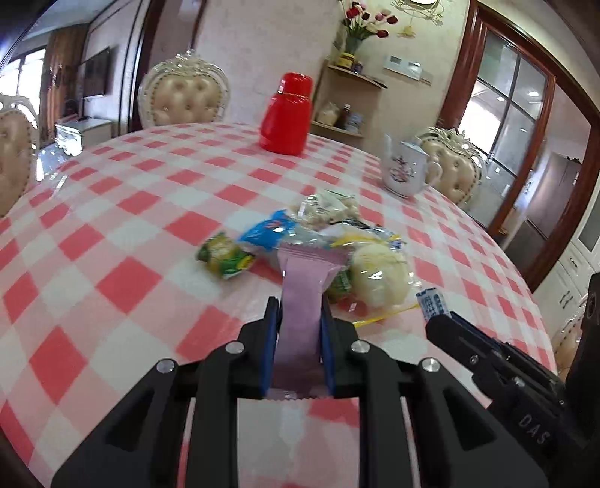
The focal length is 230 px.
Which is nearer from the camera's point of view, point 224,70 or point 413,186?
point 413,186

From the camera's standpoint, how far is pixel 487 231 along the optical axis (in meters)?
1.37

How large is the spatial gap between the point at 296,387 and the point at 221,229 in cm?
23.3

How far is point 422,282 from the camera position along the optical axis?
0.997 feet

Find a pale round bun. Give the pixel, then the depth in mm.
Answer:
(379,276), 212 mm

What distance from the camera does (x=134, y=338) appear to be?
5.59 inches

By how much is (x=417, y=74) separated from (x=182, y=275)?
5.328 ft

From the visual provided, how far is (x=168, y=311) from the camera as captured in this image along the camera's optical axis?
17.4cm

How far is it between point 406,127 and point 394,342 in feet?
4.83

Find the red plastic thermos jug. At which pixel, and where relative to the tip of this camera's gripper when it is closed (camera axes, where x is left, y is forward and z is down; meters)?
[286,114], offset (0.032, 0.405, -0.382)

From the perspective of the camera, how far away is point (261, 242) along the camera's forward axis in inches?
9.15

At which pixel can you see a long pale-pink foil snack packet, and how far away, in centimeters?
[303, 296], 11.1 centimeters

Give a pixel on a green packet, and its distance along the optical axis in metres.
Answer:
(224, 258), 0.217 metres

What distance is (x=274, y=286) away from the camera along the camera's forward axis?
23.3 cm

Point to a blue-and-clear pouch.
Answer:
(270, 230)

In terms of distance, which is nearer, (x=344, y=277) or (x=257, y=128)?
(x=344, y=277)

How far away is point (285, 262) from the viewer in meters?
0.13

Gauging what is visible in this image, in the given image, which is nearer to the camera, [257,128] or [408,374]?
[408,374]

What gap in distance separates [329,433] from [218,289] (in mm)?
159

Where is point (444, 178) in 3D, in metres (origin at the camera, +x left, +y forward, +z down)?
(-0.862, 1.128, -0.401)

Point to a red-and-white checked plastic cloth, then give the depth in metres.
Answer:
(124, 277), 0.180 metres

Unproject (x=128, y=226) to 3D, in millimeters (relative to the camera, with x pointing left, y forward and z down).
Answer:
(218, 236, -26)

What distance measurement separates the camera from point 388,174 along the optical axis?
56.7 centimetres
